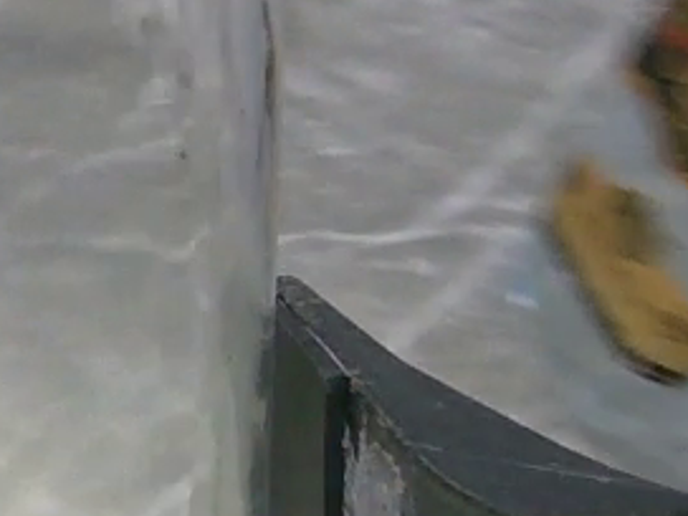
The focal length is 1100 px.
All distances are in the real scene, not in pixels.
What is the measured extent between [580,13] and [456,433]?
355mm

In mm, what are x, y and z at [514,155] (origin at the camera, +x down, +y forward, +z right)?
(-35, 384, 54)

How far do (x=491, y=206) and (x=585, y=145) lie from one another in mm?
81

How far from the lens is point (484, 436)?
0.10 metres

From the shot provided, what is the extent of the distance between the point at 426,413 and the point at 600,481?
1.8cm

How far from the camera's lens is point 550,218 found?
318 mm

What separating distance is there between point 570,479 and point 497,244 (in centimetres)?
28.1

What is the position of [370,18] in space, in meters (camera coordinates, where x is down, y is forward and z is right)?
(-0.087, 0.406, 0.009)

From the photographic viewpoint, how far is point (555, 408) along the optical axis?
0.34 meters

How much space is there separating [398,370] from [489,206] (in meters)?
0.27

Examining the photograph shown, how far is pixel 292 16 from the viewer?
401 millimetres

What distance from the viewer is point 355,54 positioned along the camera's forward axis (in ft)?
1.30

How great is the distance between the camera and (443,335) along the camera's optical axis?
343mm

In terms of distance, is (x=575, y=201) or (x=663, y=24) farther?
(x=575, y=201)

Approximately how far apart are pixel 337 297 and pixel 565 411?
70 millimetres

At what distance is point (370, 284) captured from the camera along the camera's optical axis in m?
0.35

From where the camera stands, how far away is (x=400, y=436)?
0.303ft

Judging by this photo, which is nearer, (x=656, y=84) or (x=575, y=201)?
(x=656, y=84)

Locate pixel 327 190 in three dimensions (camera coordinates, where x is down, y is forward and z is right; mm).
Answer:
(-22, 363, -6)

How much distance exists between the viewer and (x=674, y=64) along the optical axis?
254mm
